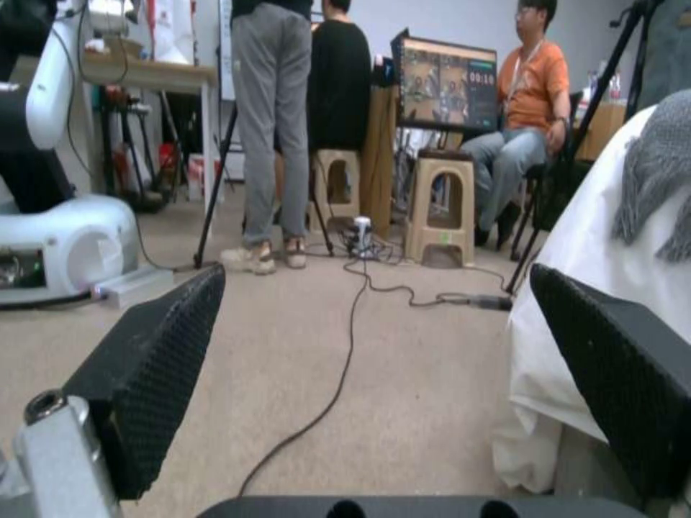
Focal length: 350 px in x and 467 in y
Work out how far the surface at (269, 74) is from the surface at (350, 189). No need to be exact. 3 feet
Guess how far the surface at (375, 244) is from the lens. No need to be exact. 6 feet
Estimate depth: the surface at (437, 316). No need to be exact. 4 feet
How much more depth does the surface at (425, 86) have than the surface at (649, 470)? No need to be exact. 5 feet
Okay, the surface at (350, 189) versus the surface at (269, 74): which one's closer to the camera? the surface at (269, 74)
